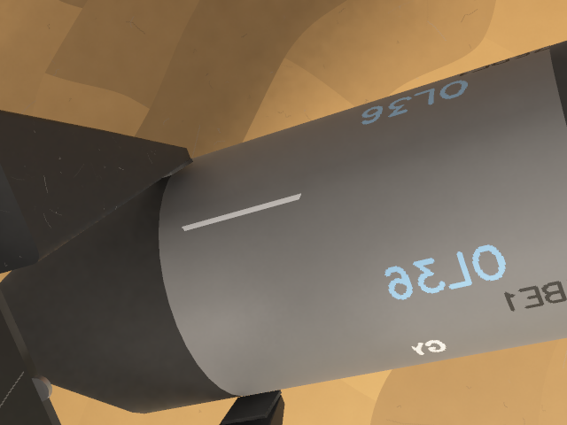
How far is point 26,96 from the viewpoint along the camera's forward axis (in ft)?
1.131

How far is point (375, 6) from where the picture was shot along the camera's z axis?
0.348 meters

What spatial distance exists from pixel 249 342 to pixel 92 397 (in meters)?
0.066

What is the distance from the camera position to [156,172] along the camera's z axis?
0.693 feet

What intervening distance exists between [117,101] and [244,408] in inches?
6.09

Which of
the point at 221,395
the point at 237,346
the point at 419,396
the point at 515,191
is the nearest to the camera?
the point at 515,191

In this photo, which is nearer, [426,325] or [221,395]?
[426,325]

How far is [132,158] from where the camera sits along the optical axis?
0.200 meters

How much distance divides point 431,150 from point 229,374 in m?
0.085

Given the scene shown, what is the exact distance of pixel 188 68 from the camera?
0.345 meters

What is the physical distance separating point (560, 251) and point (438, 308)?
3.3 centimetres

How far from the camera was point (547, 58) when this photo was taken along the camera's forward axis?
198 mm

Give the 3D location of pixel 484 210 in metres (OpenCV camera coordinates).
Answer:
(0.046, -0.001, 0.188)

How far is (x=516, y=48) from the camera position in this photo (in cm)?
34.6

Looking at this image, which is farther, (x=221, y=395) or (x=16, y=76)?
(x=16, y=76)

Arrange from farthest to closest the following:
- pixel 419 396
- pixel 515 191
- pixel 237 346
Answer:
pixel 419 396, pixel 237 346, pixel 515 191

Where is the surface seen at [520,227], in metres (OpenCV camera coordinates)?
(0.054, 0.003, 0.185)

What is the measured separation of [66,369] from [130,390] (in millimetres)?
22

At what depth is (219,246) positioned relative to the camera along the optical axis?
0.707 feet

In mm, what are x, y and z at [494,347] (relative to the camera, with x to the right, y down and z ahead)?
(55, 35, 212)

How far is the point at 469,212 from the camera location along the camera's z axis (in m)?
0.189

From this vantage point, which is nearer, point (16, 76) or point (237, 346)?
point (237, 346)

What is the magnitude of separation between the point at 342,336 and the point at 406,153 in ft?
0.164
